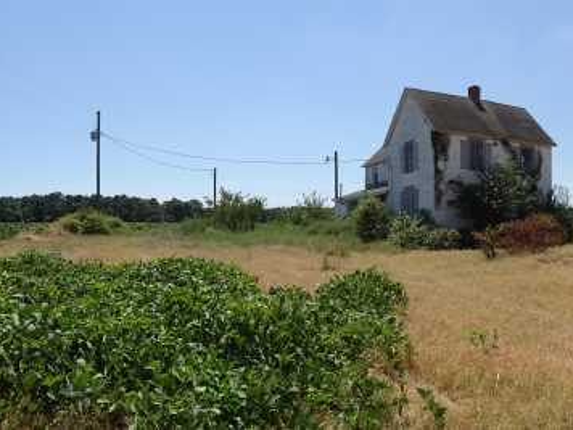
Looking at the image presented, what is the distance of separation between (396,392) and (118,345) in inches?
90.1

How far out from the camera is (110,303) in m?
6.24

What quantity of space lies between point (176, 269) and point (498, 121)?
25.6 m

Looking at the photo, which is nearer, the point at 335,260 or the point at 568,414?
the point at 568,414

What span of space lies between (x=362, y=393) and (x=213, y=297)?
260 cm

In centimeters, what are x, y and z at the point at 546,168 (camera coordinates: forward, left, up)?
(3230, -1377, 247)

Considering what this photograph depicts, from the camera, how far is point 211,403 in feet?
12.2

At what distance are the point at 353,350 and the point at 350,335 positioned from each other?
0.16 m

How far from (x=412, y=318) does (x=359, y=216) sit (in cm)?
2009

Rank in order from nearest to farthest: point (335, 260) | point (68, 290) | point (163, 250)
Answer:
point (68, 290) < point (335, 260) < point (163, 250)

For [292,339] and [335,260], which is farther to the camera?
[335,260]

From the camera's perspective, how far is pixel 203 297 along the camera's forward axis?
650 centimetres

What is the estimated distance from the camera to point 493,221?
91.1ft

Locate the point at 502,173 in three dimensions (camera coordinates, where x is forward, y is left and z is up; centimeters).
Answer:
(2818, -997, 193)

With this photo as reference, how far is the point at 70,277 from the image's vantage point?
29.9 ft

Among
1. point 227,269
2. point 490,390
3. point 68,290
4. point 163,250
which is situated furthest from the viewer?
point 163,250

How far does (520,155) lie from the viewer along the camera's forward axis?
30946 mm

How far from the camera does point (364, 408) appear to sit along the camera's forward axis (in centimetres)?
415

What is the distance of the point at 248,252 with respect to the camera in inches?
892

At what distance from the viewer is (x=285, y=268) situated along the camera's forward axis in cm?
1702

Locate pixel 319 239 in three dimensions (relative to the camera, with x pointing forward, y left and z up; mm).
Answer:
(29288, -1565, -1135)

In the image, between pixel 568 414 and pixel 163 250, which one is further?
pixel 163 250

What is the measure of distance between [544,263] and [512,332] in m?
9.12
